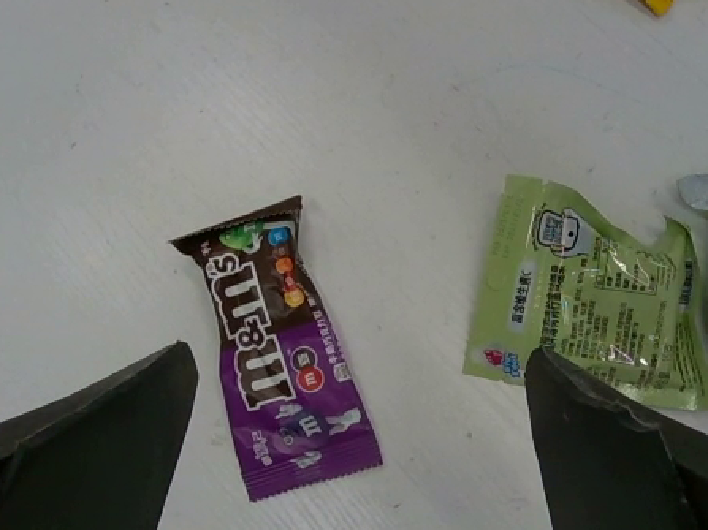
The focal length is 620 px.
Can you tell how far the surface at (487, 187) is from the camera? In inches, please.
11.6 inches
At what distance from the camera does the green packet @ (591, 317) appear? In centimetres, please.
25.7 centimetres
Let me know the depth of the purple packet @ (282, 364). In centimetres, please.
27.5 centimetres
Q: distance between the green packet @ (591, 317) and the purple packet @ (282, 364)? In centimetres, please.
13.5 centimetres
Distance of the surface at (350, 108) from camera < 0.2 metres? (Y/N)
N
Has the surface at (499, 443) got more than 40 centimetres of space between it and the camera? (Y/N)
N
